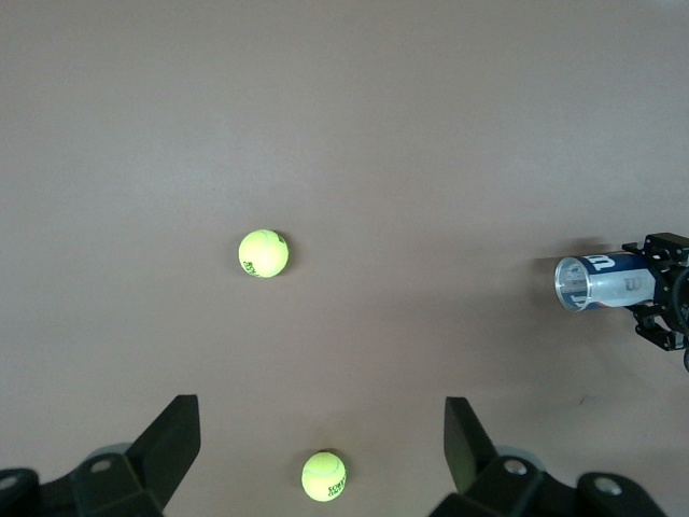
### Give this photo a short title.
Tennis balls and a clear can

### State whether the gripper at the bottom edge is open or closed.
It is open.

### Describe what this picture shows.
Two yellow-green tennis balls sit on a plain grey surface, with a clear and blue can held by a black gripper at the right and two black gripper fingers at the bottom.

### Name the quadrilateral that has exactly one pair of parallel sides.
A trapezoid (trapezium)

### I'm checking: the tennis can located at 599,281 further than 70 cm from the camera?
no

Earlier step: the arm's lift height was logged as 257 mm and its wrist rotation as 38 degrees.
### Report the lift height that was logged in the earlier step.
The logged lift height was 257 mm.

